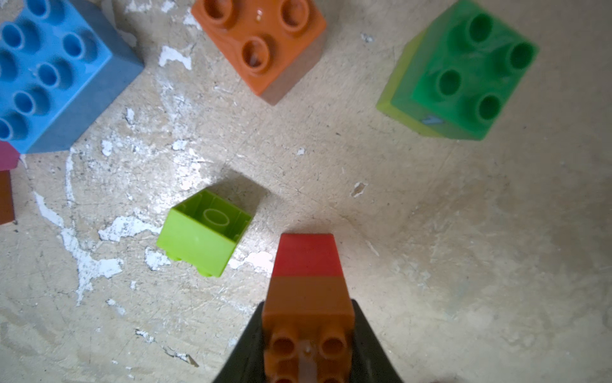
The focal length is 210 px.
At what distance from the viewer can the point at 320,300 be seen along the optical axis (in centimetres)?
7.9

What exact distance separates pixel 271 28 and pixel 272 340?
94mm

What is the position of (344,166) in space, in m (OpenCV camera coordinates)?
(0.022, -0.012, 0.119)

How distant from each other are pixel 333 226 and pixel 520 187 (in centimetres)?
10.8

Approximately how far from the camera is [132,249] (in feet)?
0.429

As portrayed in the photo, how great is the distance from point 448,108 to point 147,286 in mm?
184

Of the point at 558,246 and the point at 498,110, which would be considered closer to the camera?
the point at 498,110

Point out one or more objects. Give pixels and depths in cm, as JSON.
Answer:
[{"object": "green brick", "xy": [463, 76], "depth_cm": 7.0}, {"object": "tiny grey sticker", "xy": [430, 119], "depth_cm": 8.6}]

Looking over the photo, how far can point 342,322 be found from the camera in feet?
0.241

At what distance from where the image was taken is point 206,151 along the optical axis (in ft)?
0.382

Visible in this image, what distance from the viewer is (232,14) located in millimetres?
65

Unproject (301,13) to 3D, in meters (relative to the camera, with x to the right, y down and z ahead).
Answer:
(-0.001, -0.051, 0.066)

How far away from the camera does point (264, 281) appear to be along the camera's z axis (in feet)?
0.448

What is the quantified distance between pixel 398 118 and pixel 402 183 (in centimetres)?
3.4

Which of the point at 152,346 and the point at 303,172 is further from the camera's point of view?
the point at 152,346

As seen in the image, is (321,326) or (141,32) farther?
(141,32)

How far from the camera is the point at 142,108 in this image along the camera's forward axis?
0.111 metres

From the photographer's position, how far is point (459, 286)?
5.44 inches
